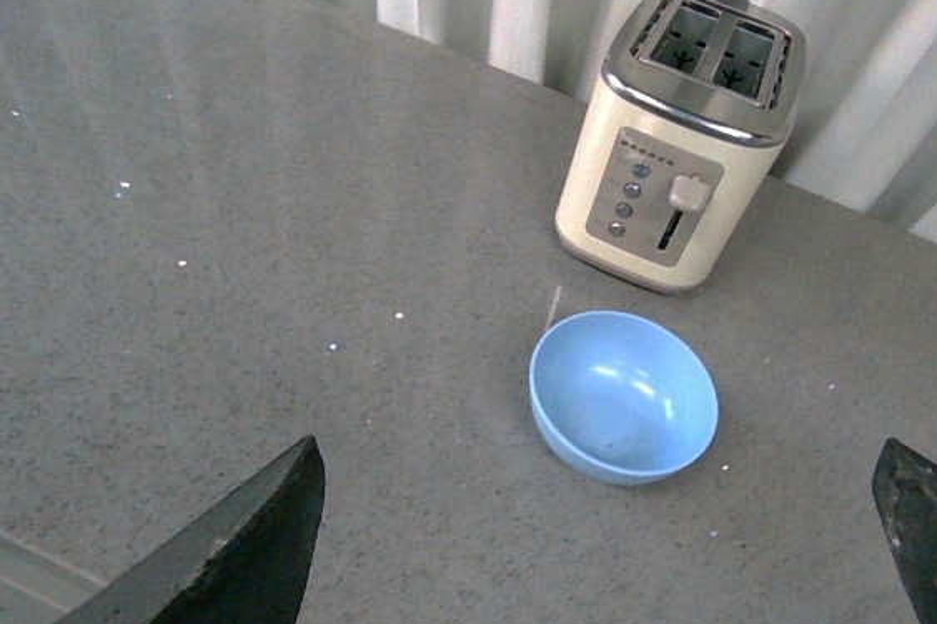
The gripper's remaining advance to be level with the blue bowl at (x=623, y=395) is 336 millimetres.
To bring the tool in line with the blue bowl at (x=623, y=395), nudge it right.
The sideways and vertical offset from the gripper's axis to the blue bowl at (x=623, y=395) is 62 millimetres right and 234 millimetres down.
